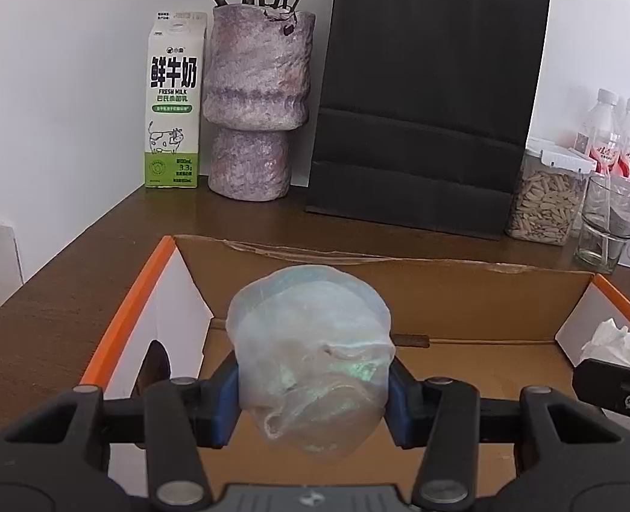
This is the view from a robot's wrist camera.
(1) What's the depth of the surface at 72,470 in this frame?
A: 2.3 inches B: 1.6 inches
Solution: A
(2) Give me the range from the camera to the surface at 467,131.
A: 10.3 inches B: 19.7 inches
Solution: B
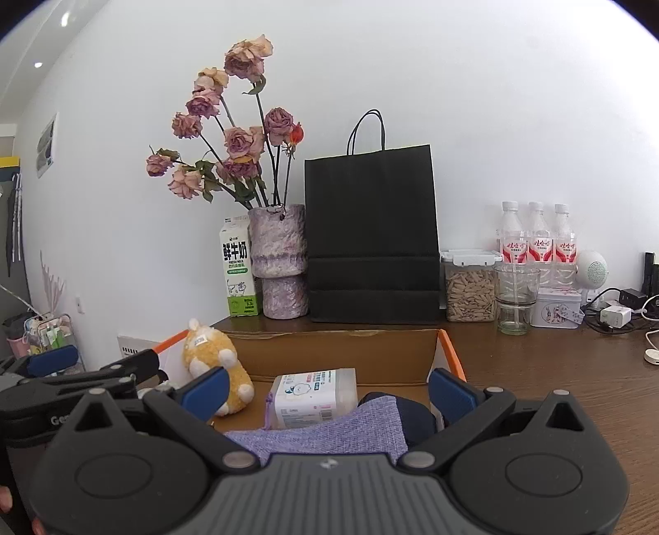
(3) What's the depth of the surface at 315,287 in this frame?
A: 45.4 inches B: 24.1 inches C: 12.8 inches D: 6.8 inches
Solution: B
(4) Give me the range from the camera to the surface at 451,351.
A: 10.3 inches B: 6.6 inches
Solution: A
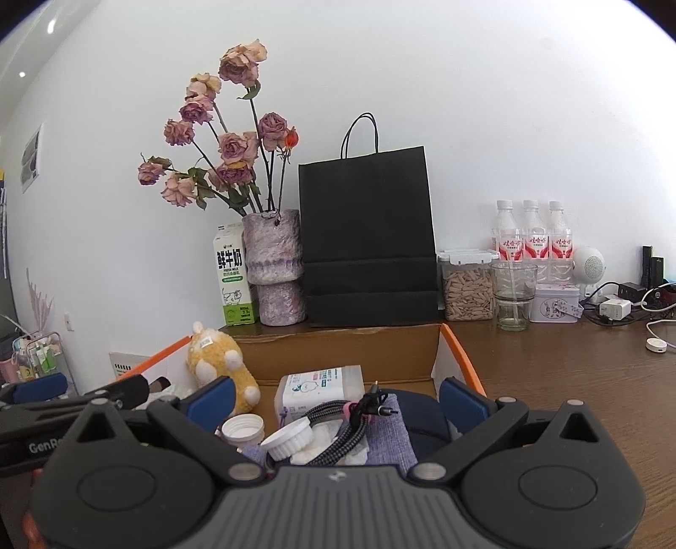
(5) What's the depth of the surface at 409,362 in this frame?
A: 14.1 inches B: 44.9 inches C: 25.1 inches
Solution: A
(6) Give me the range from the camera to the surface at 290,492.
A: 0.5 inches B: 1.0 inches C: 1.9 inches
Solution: C
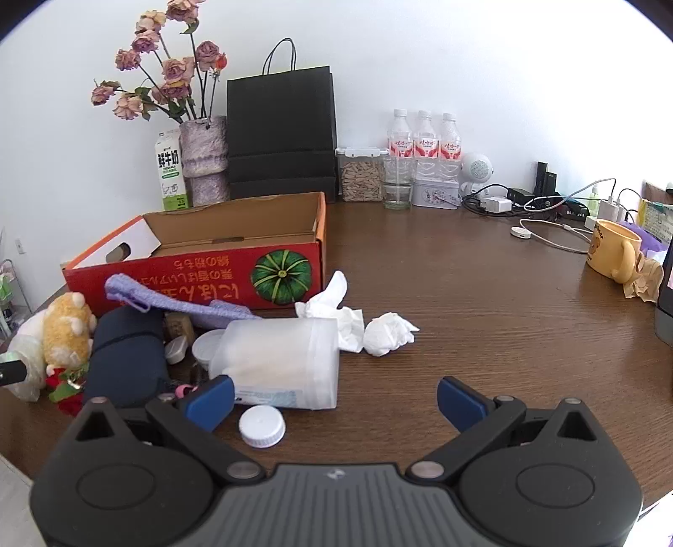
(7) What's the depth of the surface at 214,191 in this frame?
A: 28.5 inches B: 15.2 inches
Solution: A
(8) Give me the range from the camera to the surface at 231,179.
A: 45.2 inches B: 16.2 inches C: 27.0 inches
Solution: C
